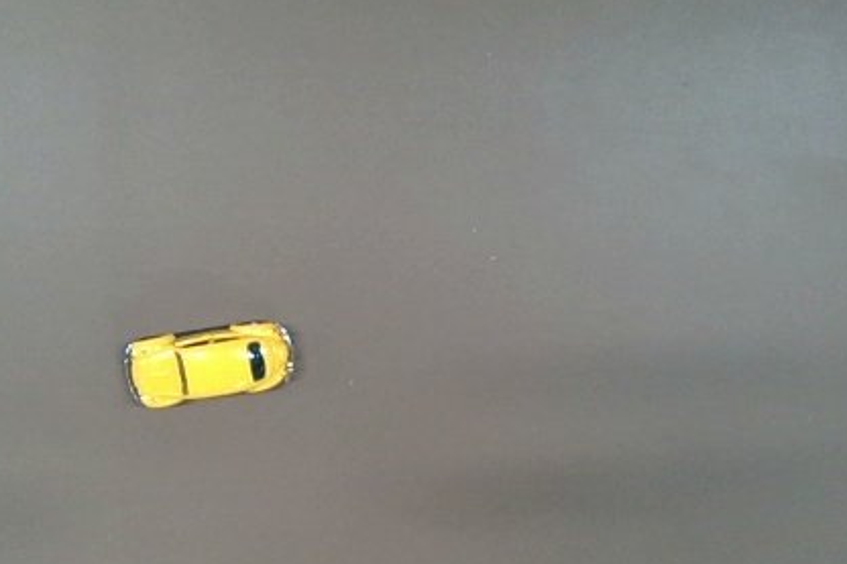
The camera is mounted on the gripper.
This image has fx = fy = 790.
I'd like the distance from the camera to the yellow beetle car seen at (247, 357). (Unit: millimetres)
509

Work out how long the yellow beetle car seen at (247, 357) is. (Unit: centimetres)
11.1

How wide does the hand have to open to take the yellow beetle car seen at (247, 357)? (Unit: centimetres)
4.4

